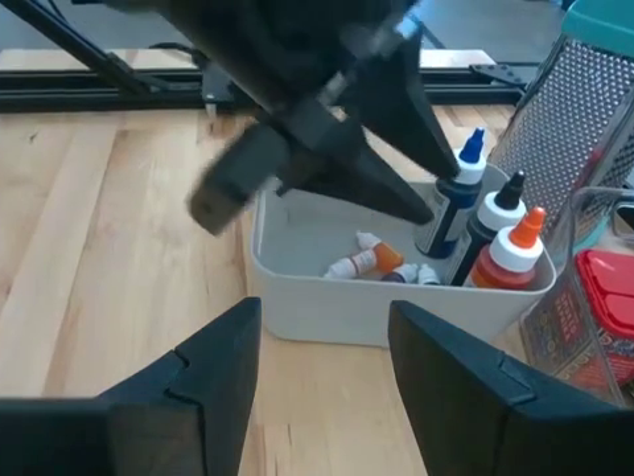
To line the gripper up with the grater at (608, 119), it needs to move 8.5 inches to the right.
The fingertips would draw level with the grater at (608, 119) after a forward move of 8.8 inches.
Judging by the wrist camera, the tool tip reaches alignment with the grater at (608, 119) by moving up.
Moving straight along its axis, the tool tip reaches the level of the grey tray at (311, 286) after 5.4 inches.
